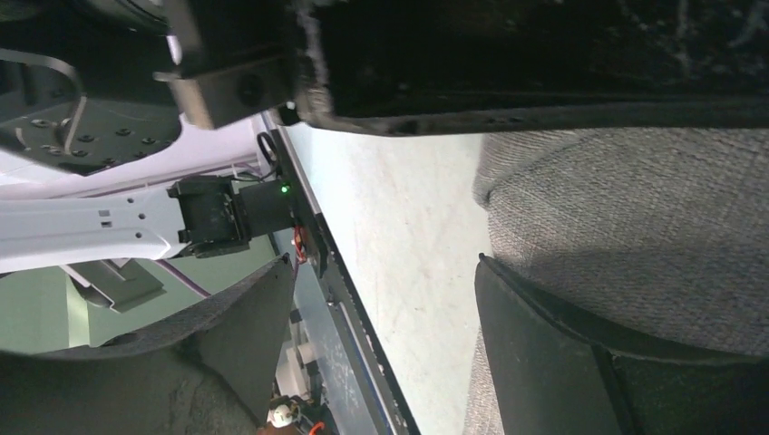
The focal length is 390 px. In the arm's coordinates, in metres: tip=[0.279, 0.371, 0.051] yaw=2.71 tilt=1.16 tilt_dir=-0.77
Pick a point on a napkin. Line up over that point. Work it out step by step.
Napkin: pixel (635, 227)
Going straight down, the gripper lands at: (466, 237)
Error right in the image ≈ 0.062 m
Error up in the image ≈ 0.045 m
Image right, in the arm's axes = (cos(yaw), sin(yaw)) = (cos(2.71), sin(2.71)) = (-0.908, 0.418)
Image up, in the arm's axes = (-sin(yaw), cos(yaw)) = (-0.418, -0.908)
Move = error right × image right + error up × image up = 0.062 × (-0.908, 0.418) + 0.045 × (-0.418, -0.908) = (-0.075, -0.015) m
New position = tip + move = (0.279, 0.371) + (-0.075, -0.015) = (0.204, 0.356) m
Distance to move = √((-0.075)² + (-0.015)²) = 0.076 m
Lined up already (within 0.02 m)? 0.076 ≥ 0.02, so no
